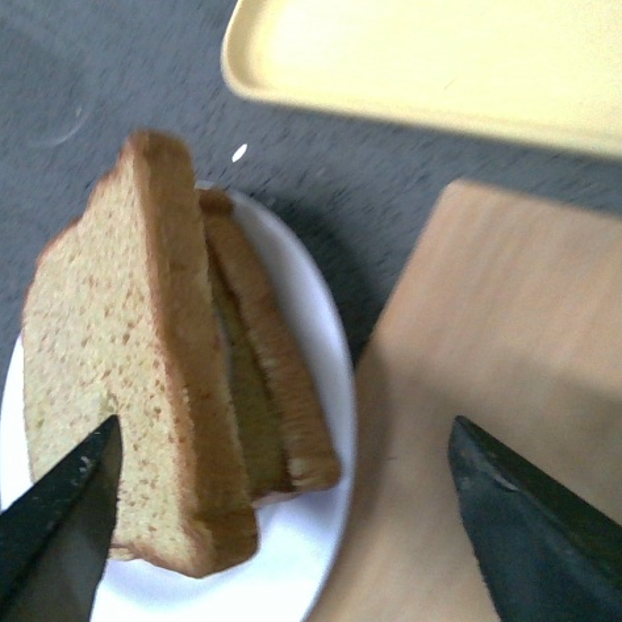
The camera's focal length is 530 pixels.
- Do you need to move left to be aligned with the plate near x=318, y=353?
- nope
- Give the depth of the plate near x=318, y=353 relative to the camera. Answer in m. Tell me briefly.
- Approximately 0.155 m.
